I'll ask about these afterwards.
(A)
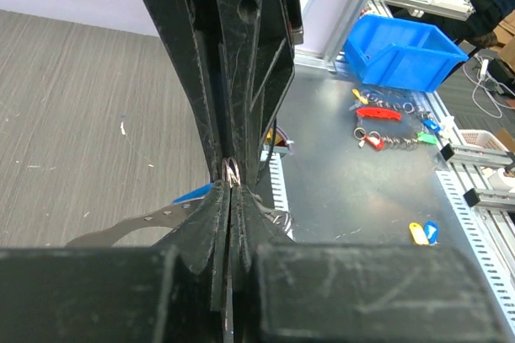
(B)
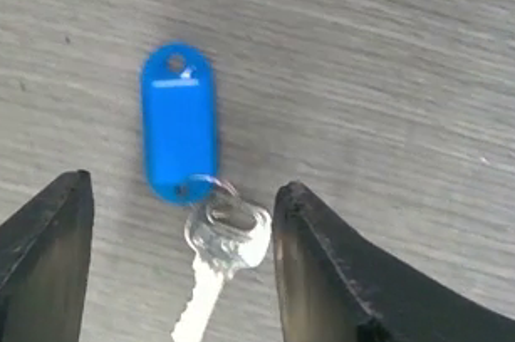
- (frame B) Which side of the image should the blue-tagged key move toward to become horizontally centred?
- right
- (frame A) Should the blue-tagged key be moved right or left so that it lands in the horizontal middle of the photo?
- left
